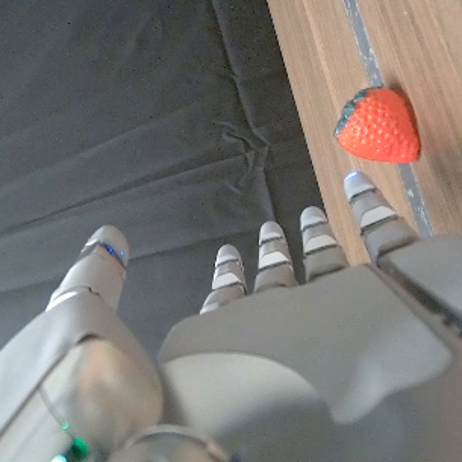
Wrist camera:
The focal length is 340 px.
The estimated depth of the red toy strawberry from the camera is 204 mm.
